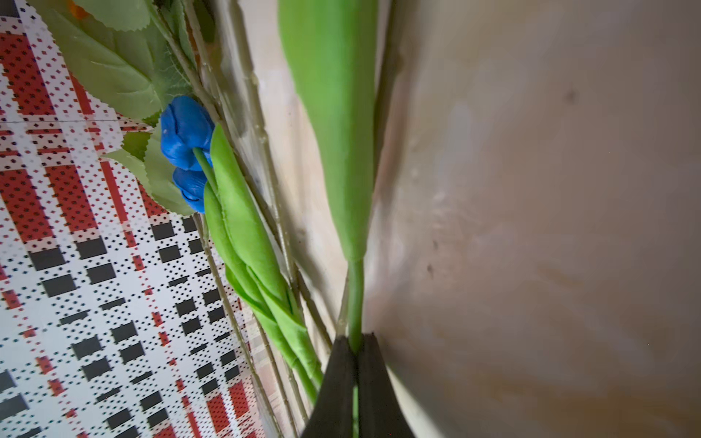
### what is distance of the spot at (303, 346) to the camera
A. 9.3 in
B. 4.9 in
B

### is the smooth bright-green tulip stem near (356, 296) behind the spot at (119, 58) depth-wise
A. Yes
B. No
B

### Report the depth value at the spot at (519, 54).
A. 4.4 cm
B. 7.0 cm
A

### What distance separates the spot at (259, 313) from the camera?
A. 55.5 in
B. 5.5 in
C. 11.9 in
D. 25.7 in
B

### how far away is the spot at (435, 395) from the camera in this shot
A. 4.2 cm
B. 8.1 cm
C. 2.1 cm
B

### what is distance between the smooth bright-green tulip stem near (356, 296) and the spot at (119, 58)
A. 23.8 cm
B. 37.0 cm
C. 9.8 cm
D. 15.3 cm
A

